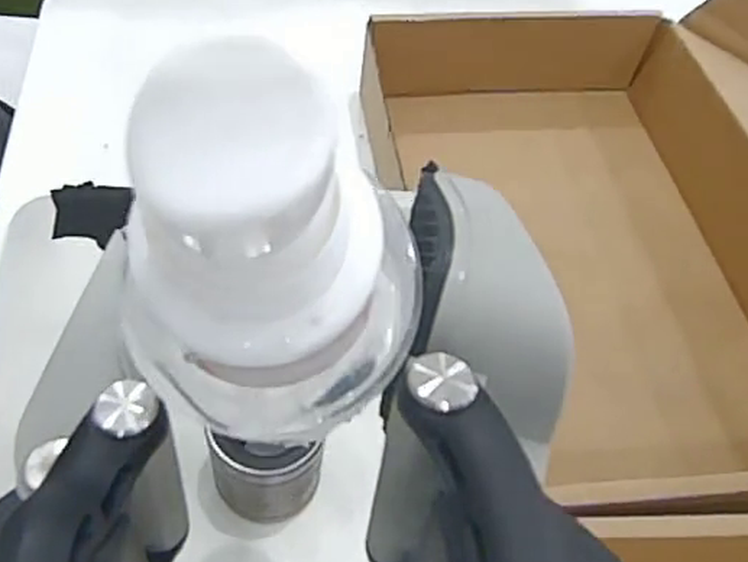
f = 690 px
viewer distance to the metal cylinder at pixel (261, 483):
27.9 cm.
